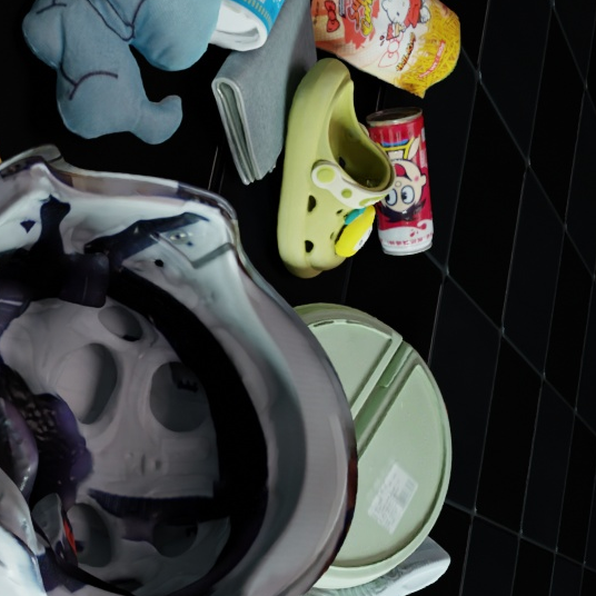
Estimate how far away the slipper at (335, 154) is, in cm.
80.3
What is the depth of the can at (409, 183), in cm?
98.2
